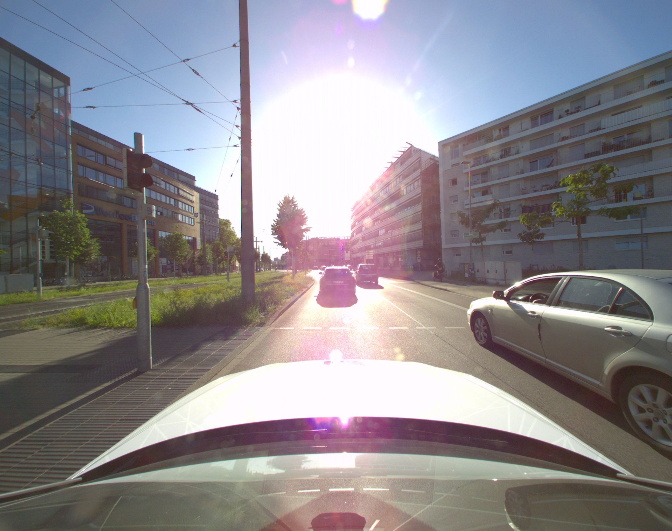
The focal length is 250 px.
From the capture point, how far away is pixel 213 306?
7.67 metres

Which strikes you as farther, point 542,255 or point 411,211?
point 411,211

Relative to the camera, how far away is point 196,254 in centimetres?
7063

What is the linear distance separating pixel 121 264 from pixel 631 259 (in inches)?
2936

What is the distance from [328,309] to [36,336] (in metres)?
7.31

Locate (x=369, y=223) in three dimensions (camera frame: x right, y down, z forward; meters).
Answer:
(8.47, -11.87, 75.15)

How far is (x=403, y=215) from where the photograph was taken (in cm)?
5317

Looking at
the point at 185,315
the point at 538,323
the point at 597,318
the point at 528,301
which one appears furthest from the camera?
the point at 185,315

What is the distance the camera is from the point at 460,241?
39798 millimetres

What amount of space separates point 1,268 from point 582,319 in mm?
51909

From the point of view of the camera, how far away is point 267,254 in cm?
7426

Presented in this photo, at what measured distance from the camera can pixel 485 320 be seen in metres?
4.67

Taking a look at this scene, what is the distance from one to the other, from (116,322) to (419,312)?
864cm

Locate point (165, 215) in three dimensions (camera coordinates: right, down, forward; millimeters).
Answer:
(-40058, -10853, 57396)

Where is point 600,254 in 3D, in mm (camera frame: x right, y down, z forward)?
(29811, -1030, 28871)

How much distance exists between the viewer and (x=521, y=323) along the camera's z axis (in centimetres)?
360

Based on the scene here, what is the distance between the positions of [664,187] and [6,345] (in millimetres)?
44951

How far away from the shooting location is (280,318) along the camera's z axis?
750 cm

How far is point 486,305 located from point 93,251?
41667 mm

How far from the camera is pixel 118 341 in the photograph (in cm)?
537

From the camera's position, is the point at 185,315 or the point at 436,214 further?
the point at 436,214

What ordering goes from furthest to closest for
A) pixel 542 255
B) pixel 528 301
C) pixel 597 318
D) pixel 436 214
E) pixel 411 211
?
pixel 411 211, pixel 436 214, pixel 542 255, pixel 528 301, pixel 597 318

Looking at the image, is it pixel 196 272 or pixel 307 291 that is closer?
pixel 307 291
